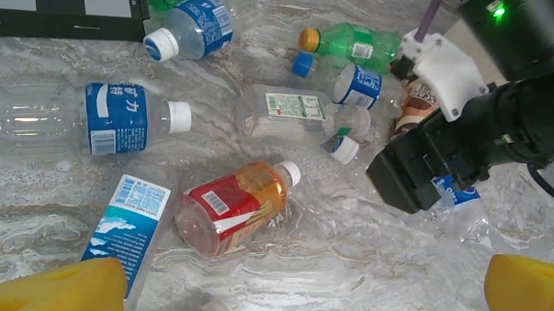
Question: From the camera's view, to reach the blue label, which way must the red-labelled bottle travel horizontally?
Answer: left

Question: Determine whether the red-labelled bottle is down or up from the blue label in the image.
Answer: down

